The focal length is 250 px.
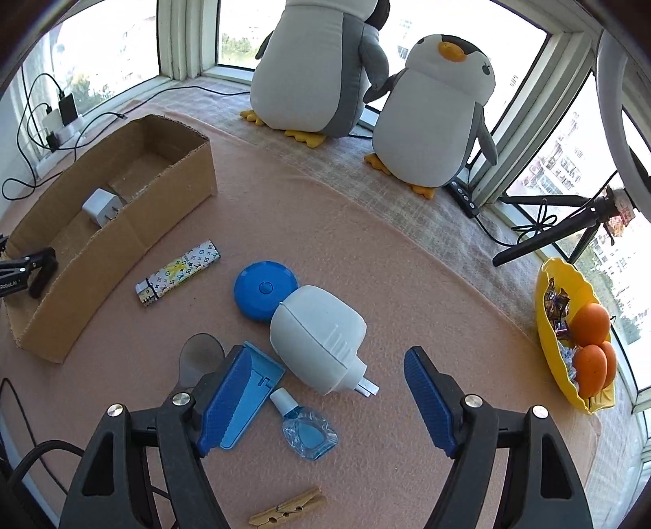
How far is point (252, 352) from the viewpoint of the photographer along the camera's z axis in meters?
0.172

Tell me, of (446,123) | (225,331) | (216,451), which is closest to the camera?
(216,451)

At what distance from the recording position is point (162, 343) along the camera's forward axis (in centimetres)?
16.2

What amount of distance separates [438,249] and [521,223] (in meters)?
0.204

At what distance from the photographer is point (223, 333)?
0.177 metres

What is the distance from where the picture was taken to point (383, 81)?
8.76 inches

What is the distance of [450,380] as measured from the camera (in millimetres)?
81

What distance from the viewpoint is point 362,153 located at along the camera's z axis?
1.047ft

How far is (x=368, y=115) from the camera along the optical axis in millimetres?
346

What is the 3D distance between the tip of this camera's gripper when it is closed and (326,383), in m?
0.023

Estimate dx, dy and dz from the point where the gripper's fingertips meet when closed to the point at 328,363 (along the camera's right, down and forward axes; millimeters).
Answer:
(0, 8, 6)

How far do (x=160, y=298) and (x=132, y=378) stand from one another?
0.072 metres

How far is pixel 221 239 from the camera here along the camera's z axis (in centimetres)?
21.3

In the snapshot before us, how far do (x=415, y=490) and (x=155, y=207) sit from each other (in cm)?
31.7

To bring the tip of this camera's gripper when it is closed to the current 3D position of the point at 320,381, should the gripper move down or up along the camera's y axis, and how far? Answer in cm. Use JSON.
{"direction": "down", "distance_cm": 2.0}

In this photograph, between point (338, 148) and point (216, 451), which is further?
point (338, 148)

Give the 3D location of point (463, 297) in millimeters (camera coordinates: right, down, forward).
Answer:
(142, 15, 234)

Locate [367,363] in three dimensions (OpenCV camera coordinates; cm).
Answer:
(3.1, 6.2, 18.7)

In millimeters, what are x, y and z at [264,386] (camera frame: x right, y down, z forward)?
(-44, 73, 162)

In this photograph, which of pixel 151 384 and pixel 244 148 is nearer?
pixel 151 384

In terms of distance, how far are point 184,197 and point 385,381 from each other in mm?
236

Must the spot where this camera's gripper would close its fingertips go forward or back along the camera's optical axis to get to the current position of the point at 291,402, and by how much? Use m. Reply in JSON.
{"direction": "forward", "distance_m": 0.025}

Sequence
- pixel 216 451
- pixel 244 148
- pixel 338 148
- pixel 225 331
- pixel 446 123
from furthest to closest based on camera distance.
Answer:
pixel 338 148, pixel 244 148, pixel 446 123, pixel 225 331, pixel 216 451

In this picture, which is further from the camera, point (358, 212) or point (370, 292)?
point (358, 212)

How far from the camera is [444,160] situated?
0.245 m

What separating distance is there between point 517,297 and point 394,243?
18.6 centimetres

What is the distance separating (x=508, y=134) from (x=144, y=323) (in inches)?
17.86
